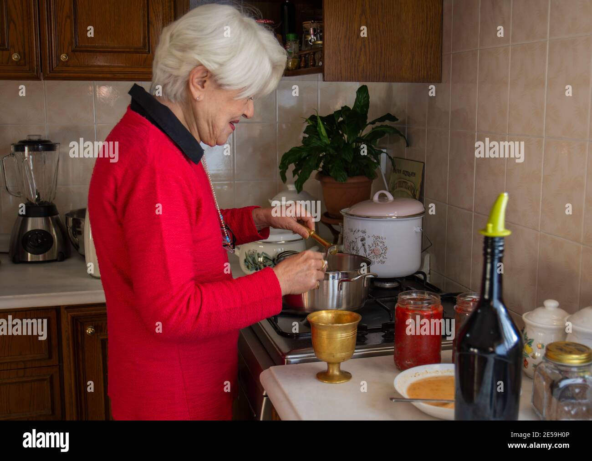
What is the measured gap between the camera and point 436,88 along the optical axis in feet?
6.59

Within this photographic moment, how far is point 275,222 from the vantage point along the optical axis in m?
1.66

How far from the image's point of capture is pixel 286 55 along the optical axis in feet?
4.47

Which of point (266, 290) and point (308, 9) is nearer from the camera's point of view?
point (266, 290)

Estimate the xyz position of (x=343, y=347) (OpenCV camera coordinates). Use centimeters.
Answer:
(9, 22, 125)

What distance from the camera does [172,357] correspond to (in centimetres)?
132

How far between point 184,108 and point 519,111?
0.82 meters

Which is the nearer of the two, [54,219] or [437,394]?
[437,394]

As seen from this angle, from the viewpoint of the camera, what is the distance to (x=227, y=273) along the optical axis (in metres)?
1.42

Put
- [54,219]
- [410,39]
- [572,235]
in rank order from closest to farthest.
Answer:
[572,235] → [410,39] → [54,219]

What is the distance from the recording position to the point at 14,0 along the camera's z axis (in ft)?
6.71

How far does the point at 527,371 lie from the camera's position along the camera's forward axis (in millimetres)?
1275

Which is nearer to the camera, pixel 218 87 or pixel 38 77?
pixel 218 87

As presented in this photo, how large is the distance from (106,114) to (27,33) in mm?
408

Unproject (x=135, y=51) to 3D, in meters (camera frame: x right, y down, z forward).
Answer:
(-0.53, -0.59, 2.16)

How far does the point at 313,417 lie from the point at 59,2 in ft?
5.27

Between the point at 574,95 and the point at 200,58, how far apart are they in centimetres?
78

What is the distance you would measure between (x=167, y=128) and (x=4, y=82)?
1371 millimetres

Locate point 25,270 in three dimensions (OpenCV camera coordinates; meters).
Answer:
(-0.90, 0.13, 2.19)

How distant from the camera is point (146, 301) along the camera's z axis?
1.14 metres

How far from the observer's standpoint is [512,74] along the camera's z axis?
161 centimetres

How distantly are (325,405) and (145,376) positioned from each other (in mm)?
389

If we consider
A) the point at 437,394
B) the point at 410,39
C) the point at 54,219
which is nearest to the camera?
the point at 437,394
